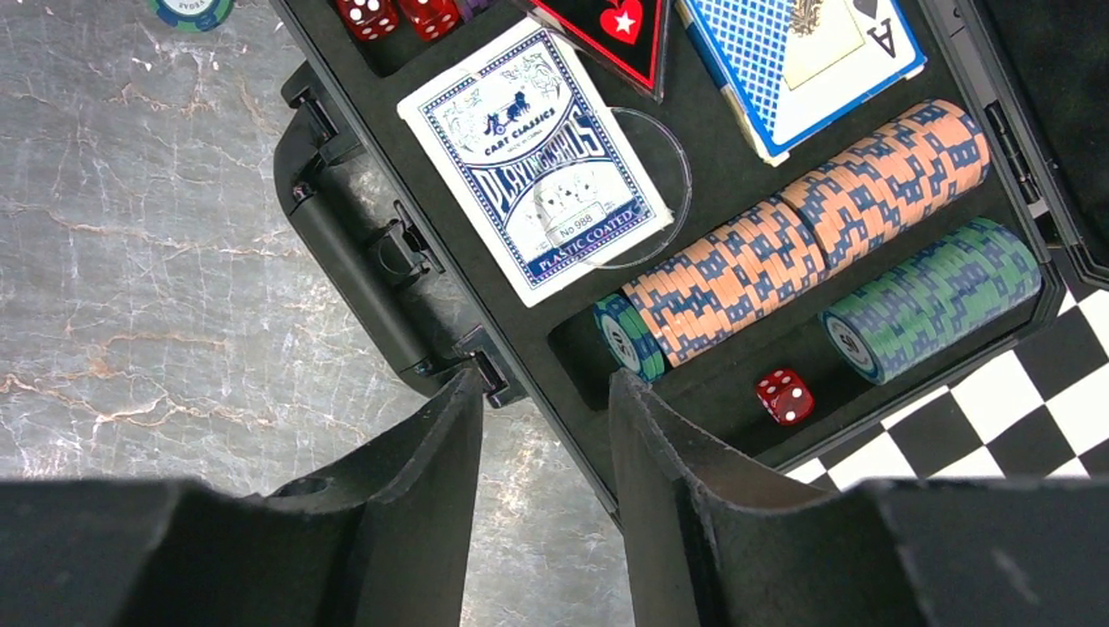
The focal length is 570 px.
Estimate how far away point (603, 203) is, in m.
0.210
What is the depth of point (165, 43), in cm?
25.9
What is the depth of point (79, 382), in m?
0.290
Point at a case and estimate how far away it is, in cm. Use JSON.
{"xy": [536, 353], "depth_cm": 23.0}
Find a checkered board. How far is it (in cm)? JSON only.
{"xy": [1014, 423], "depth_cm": 29.2}
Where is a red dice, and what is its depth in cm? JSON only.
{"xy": [433, 26], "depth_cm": 21.8}
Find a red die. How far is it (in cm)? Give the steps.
Position in the image: (784, 392)
Edges: (769, 375), (802, 419)
Apparent size = sqrt((802 - 769)^2 + (419 - 375)^2) = 55 px
Physical size ≈ 2.3 cm
Depth = focal length * physical size / apparent size = 570 * 2.3 / 55 = 23.8 cm
